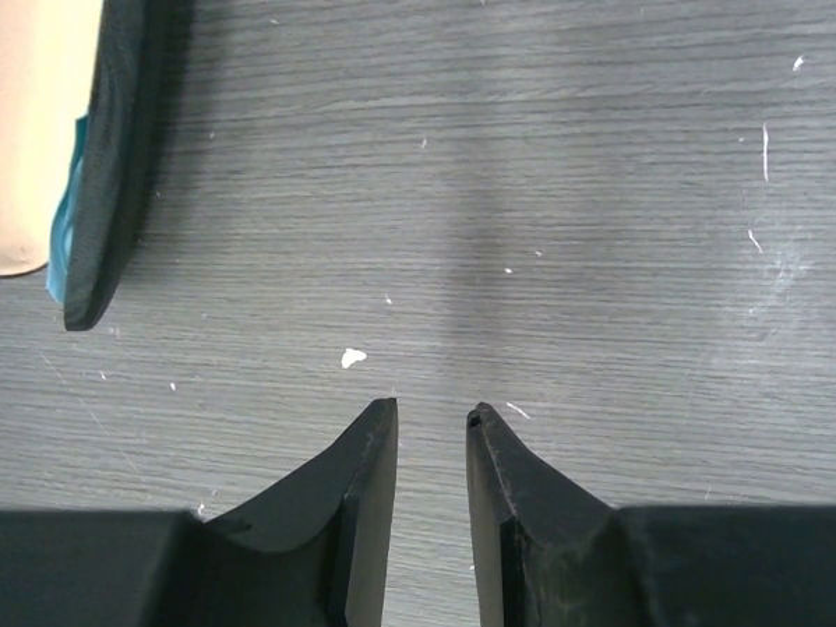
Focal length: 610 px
How long is a straight line from the fingertips to the light blue cloth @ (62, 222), in m? Tell me briefly. Estimated at 0.134 m.
